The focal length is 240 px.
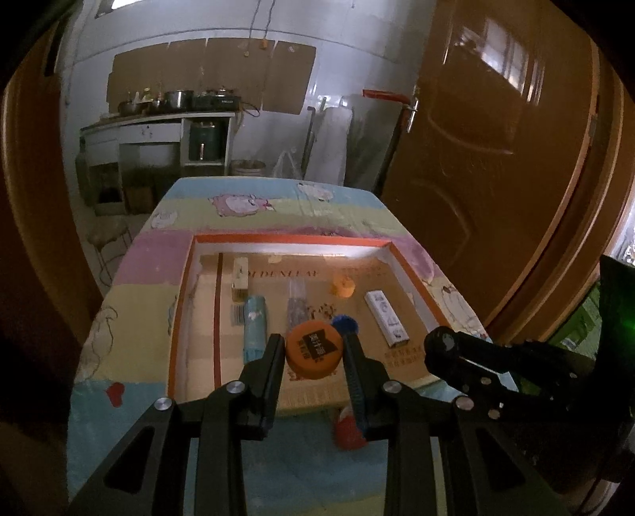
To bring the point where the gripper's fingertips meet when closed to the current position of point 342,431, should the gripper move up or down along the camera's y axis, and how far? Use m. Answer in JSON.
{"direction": "down", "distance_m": 0.089}

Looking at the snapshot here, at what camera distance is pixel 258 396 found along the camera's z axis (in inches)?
2.91

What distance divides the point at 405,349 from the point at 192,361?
0.229 metres

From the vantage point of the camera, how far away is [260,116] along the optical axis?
162.3 cm

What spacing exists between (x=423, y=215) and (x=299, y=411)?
883mm

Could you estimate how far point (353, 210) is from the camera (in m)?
0.539

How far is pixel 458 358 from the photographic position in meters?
0.138

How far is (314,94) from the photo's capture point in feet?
5.325

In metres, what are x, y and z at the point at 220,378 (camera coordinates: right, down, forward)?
(-0.085, 0.091, 0.195)

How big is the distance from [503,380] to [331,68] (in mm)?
2263

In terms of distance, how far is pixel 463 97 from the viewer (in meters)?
0.550

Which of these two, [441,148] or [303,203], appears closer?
[303,203]

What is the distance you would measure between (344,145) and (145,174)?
1516mm

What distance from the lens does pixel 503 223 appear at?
49.7cm

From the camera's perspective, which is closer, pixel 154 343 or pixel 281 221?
pixel 154 343

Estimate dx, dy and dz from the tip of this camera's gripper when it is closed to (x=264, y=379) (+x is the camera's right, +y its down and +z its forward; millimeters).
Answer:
(-19, 3, -47)

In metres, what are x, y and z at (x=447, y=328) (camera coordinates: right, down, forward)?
(0.100, 0.039, 0.161)

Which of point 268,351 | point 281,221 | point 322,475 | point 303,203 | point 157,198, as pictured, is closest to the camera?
point 268,351

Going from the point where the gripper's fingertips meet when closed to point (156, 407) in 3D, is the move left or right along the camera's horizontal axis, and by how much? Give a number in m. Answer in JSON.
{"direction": "left", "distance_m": 0.052}

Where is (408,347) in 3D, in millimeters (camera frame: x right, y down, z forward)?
(110, 83, 265)

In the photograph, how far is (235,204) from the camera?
1.470 feet

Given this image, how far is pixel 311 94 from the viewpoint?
1615 millimetres

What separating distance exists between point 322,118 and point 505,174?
1157 millimetres

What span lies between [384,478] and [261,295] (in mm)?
233

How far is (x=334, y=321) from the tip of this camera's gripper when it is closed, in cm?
12.6

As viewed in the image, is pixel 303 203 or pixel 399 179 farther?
pixel 399 179

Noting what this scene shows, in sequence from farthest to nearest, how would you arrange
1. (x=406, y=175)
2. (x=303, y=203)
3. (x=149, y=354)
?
1. (x=406, y=175)
2. (x=303, y=203)
3. (x=149, y=354)
